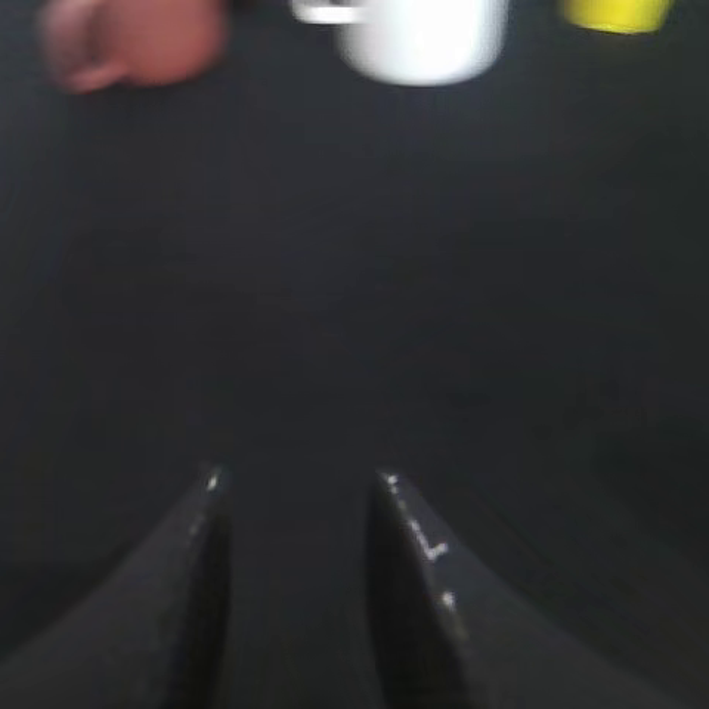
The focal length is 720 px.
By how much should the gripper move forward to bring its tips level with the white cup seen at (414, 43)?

330 mm in the pointing direction.

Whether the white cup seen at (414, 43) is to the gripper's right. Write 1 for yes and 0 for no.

1

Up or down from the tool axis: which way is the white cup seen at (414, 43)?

The gripper should go up.

